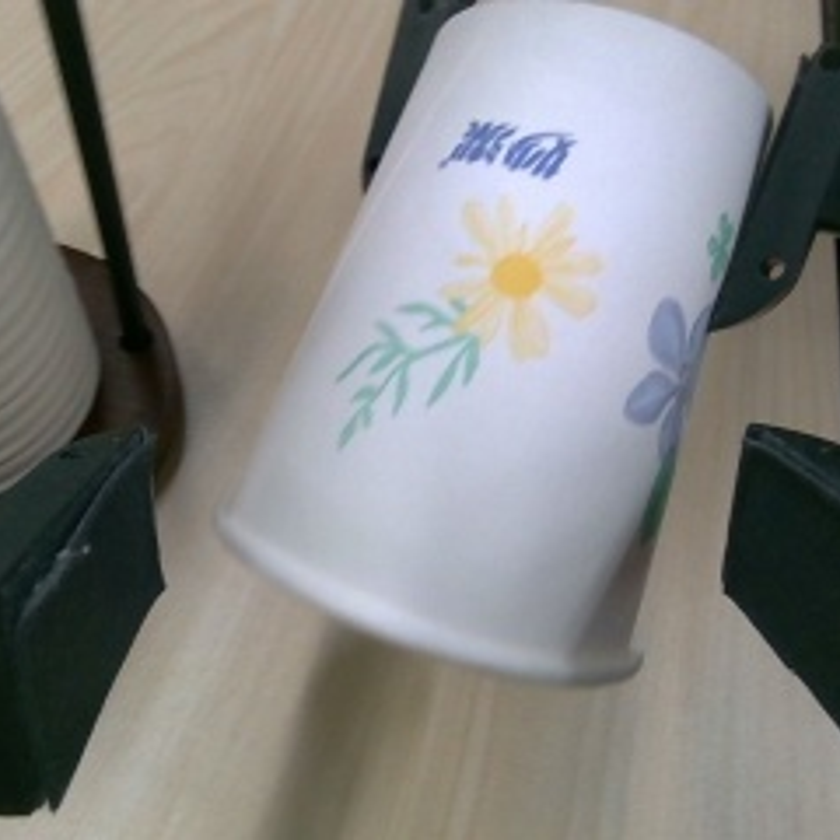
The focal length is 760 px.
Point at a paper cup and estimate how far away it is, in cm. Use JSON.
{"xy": [446, 502], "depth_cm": 7.8}
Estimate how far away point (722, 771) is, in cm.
16.5
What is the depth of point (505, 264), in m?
0.082
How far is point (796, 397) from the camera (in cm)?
22.8
